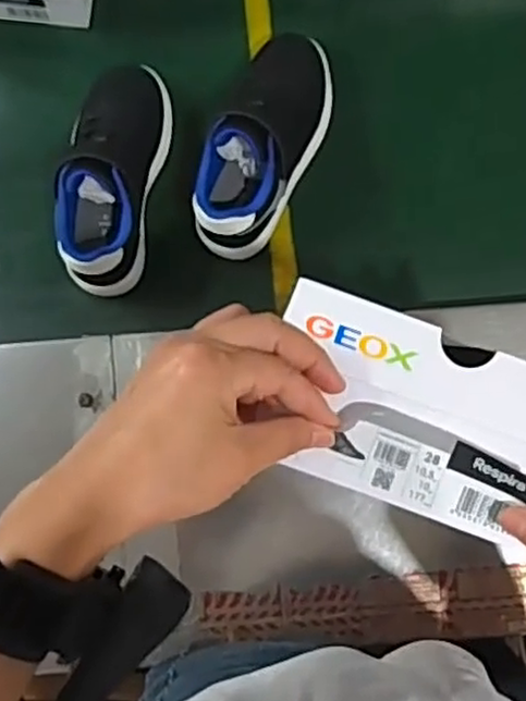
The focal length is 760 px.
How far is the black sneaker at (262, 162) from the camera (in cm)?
61.8
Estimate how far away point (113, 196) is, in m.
0.58
